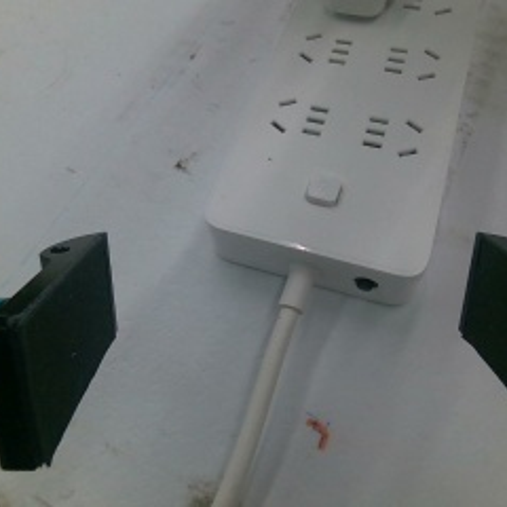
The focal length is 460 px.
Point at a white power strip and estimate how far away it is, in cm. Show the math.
Location: (326, 199)
Opposite edges: (249, 111), (449, 155)
Size in the image = sqrt((449 - 249)^2 + (155 - 111)^2) = 205 px
Physical size: about 8.4 cm
Distance from the camera = focal length * physical size / size in the image = 460 * 8.4 / 205 = 18.8 cm
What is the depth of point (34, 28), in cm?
28.8
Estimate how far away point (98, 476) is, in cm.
16.8
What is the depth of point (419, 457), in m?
0.160
